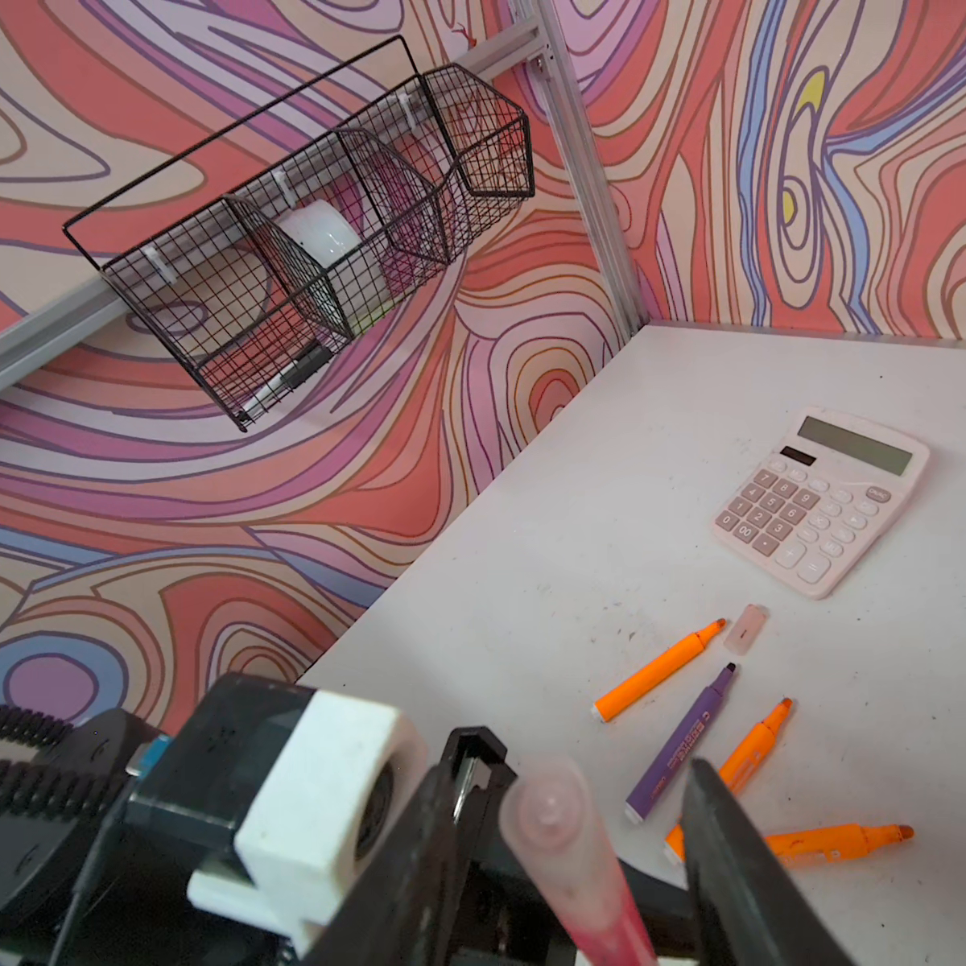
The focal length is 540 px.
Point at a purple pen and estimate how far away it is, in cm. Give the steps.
Position in the image: (687, 741)
Edge pixels: (632, 814), (735, 666)
Span in pixels = √((735 - 632)² + (814 - 666)²) = 180 px
Physical span ≈ 11.9 cm
Depth = focal length × physical span / span in pixels = 540 × 11.9 / 180 = 35.7 cm
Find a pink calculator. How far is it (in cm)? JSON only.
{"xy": [821, 501], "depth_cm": 44.5}
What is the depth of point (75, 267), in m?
0.454
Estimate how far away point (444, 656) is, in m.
0.528
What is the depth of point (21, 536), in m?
0.474
